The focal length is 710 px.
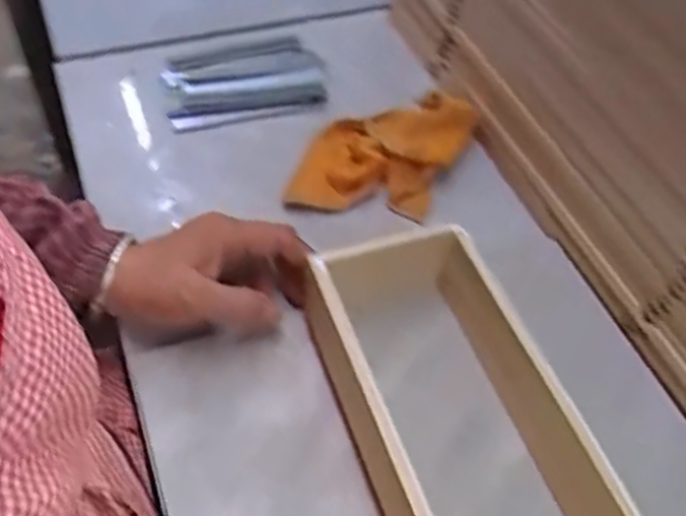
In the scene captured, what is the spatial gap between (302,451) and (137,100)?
13.15 inches

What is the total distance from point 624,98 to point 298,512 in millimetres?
310

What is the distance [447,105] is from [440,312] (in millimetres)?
182

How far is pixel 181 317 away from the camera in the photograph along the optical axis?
406 mm

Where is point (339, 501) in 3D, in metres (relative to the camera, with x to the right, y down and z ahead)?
(-0.002, 0.129, 0.376)

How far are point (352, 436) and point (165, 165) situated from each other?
27.3cm

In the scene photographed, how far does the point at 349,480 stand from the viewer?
0.383 metres

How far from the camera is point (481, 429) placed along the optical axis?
0.421 m

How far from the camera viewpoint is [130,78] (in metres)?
0.594

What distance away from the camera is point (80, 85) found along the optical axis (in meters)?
0.586

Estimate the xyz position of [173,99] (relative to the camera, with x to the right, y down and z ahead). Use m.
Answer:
(-0.139, -0.129, 0.577)

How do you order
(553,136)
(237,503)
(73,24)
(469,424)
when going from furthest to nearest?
(73,24) → (553,136) → (469,424) → (237,503)

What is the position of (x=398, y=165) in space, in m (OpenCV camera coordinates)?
(0.041, -0.070, 0.530)

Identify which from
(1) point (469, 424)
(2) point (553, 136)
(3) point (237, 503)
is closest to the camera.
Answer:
(3) point (237, 503)

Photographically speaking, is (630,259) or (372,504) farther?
(630,259)

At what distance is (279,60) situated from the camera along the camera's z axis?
638 mm

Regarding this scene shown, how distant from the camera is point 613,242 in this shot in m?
0.474

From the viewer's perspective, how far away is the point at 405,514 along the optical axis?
1.107 ft

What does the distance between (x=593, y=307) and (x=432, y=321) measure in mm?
114

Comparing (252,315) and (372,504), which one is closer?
(372,504)

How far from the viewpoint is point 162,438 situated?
1.292 ft

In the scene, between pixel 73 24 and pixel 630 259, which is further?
pixel 73 24

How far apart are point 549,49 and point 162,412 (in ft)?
1.140
